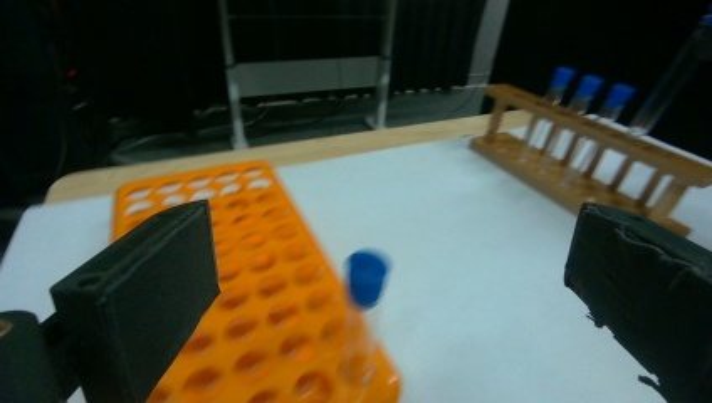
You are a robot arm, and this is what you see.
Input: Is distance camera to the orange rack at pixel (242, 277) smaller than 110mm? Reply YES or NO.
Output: NO
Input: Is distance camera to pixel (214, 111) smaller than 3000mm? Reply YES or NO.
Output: YES
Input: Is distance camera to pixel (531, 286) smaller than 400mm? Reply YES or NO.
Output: YES
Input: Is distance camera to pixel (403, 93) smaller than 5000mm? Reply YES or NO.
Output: YES
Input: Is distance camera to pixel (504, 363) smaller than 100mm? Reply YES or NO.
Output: NO
